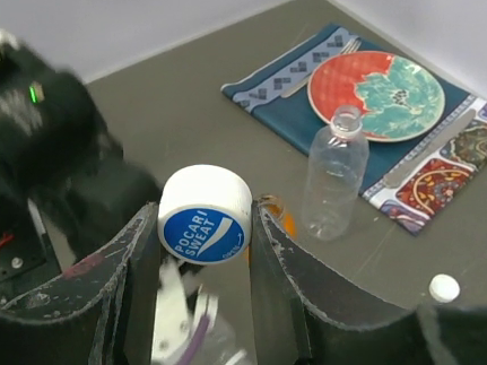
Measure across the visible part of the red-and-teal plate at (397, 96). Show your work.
Physical span ≈ 21.6 cm
Edge pixels: (313, 74), (439, 116)
Span in the image = √((439 - 313)² + (116 - 74)²) = 133 px
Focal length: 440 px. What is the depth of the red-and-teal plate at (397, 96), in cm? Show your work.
Distance = focal length · physical span / span in the image = 440 · 21.6 / 133 = 71.5 cm
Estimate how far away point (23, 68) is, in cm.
29.8
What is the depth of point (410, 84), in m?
0.752
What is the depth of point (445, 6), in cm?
75.9
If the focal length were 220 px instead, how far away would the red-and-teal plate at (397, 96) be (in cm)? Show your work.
Distance = focal length · physical span / span in the image = 220 · 21.6 / 133 = 35.7 cm
